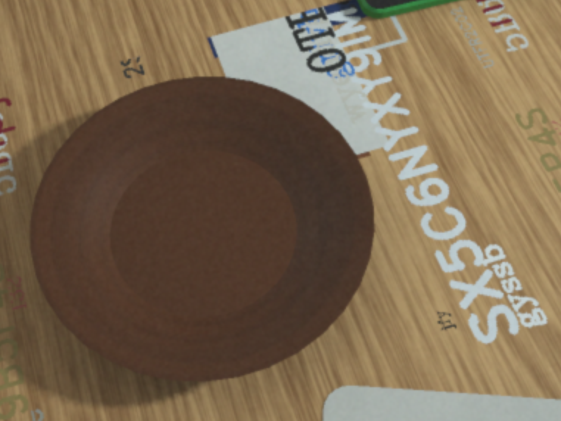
Give me the depth of the plate at (x=202, y=228).
40.2 cm
Tell me the distance between the camera and the spot at pixel (x=461, y=74).
46.1 cm
Estimate depth: the spot at pixel (x=271, y=162).
42.1 cm
The spot at pixel (x=436, y=264) — depth?
39.9 cm
Estimate depth: the spot at pixel (x=489, y=296).
39.1 cm
For the log: distance between the spot at pixel (x=461, y=74) and the plate at (x=202, y=228)?
18.8 cm
